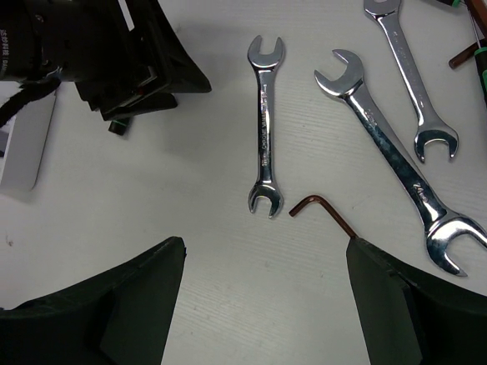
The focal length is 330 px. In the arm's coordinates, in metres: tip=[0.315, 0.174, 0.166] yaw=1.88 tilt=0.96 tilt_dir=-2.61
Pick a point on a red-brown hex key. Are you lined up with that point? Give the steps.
Red-brown hex key: pixel (332, 212)
Going straight down, the gripper lands at: (321, 233)
Gap right in the image ~ 0.011 m
Gap up in the image ~ 0.020 m
Image right, in the arm's axes = (cos(yaw), sin(yaw)) = (cos(1.88), sin(1.88)) = (-0.304, 0.953)
Image up, in the arm's axes = (-sin(yaw), cos(yaw)) = (-0.953, -0.304)
Move = gap right * image right + gap up * image up = 0.011 * (-0.304, 0.953) + 0.020 * (-0.953, -0.304) = (-0.022, 0.004) m
Goal = tip + move = (0.315, 0.174) + (-0.022, 0.004) = (0.293, 0.178) m
Distance to move = sqrt((-0.022)**2 + 0.004**2) = 0.022 m
Lined up (within 0.02 m)? 0.022 >= 0.02, so no
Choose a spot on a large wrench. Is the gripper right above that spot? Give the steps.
Large wrench: pixel (400, 162)
Going straight down, the gripper lands at: (321, 233)
Gap right in the image ~ 0.070 m
Gap up in the image ~ 0.061 m
Image right, in the arm's axes = (cos(yaw), sin(yaw)) = (cos(1.88), sin(1.88)) = (-0.304, 0.953)
Image up, in the arm's axes = (-sin(yaw), cos(yaw)) = (-0.953, -0.304)
Move = gap right * image right + gap up * image up = 0.070 * (-0.304, 0.953) + 0.061 * (-0.953, -0.304) = (-0.079, 0.048) m
Goal = tip + move = (0.315, 0.174) + (-0.079, 0.048) = (0.236, 0.222) m
Distance to move = sqrt((-0.079)**2 + 0.048**2) = 0.092 m
Lined up (within 0.02 m)? 0.092 >= 0.02, so no
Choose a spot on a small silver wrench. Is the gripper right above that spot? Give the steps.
Small silver wrench: pixel (264, 125)
Going straight down, the gripper lands at: (321, 233)
Gap right in the image ~ -0.053 m
Gap up in the image ~ 0.105 m
Image right, in the arm's axes = (cos(yaw), sin(yaw)) = (cos(1.88), sin(1.88)) = (-0.304, 0.953)
Image up, in the arm's axes = (-sin(yaw), cos(yaw)) = (-0.953, -0.304)
Move = gap right * image right + gap up * image up = -0.053 * (-0.304, 0.953) + 0.105 * (-0.953, -0.304) = (-0.084, -0.082) m
Goal = tip + move = (0.315, 0.174) + (-0.084, -0.082) = (0.231, 0.092) m
Distance to move = sqrt((-0.084)**2 + (-0.082)**2) = 0.117 m
Lined up (within 0.02 m)? 0.117 >= 0.02, so no
